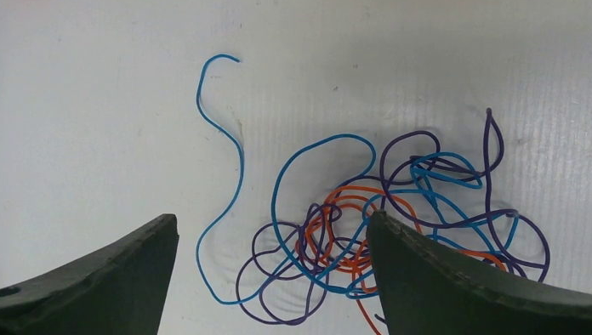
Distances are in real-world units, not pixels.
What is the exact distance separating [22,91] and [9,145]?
0.206 feet

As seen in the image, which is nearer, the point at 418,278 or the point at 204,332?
the point at 418,278

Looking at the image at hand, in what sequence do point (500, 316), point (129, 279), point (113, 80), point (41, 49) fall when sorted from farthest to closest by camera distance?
point (41, 49)
point (113, 80)
point (129, 279)
point (500, 316)

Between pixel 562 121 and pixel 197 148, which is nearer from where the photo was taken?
pixel 562 121

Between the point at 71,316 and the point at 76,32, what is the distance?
1.013ft

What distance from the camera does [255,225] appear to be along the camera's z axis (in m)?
0.26

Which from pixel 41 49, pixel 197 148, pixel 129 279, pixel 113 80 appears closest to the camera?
pixel 129 279

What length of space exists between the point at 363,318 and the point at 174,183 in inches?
6.55

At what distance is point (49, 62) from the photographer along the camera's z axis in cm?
31.9

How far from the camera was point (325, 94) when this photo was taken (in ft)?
0.74

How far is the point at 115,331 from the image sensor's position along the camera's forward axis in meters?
0.09

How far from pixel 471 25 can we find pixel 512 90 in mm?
39

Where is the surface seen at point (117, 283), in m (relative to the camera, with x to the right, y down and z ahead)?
(-0.045, 0.029, 0.089)

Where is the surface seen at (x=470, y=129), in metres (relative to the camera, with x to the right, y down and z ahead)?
(0.090, -0.020, 0.198)

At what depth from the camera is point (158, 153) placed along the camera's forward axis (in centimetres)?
28.1

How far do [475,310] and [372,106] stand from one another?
157 mm

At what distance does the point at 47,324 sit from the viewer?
2.41 inches

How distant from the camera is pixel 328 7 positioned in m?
0.22

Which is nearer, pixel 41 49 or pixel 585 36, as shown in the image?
pixel 585 36

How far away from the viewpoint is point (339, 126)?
0.22 m

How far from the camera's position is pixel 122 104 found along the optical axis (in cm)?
29.0

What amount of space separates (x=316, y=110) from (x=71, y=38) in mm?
232

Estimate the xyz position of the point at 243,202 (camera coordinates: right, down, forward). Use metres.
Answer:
(-0.038, 0.024, 0.256)
